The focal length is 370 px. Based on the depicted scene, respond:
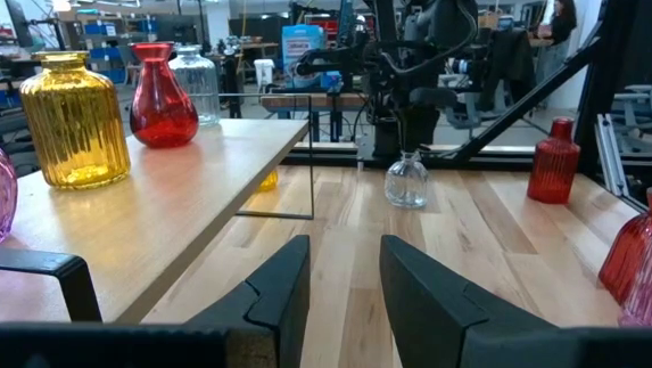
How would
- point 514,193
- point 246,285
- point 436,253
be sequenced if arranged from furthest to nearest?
point 514,193, point 436,253, point 246,285

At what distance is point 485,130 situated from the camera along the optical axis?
2.343 ft

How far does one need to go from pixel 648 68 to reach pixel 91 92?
4109 millimetres

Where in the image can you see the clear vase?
(405, 182)

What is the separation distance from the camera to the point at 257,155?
34.7 cm

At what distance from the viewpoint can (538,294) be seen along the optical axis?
1.231ft

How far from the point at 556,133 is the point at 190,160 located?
0.528 meters

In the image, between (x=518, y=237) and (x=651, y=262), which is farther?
(x=518, y=237)

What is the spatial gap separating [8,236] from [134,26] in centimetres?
481.2

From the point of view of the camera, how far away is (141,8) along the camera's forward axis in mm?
4142

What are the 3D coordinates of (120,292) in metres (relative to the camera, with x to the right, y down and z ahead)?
(-0.089, 0.047, 0.156)

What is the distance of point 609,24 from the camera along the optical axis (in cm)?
60.6

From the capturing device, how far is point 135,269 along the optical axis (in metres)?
0.171

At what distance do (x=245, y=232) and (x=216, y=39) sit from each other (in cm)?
459.2

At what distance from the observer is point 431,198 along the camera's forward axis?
0.607 meters

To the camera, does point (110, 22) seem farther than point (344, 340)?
Yes

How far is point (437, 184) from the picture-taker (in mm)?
667

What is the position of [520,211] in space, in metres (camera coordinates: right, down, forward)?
(0.290, 0.041, 0.554)
